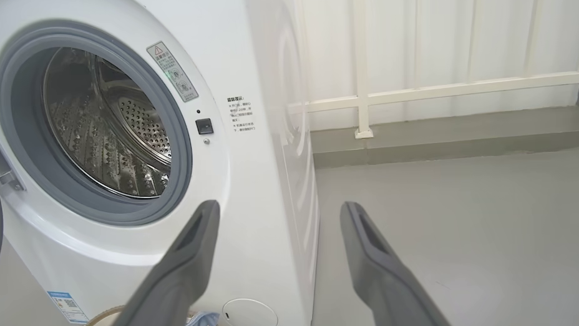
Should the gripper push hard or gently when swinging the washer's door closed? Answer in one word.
Gently
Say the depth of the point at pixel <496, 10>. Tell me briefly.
Estimated at 101.6 centimeters.
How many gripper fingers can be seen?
Two
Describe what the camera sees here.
A white front-loading appliance with an open round door and a shiny metal drum fills the left side. To its right is a smooth grey floor, with a low raised ledge and a pale railing behind it. Two dark gripper fingers reach in from the bottom edge.
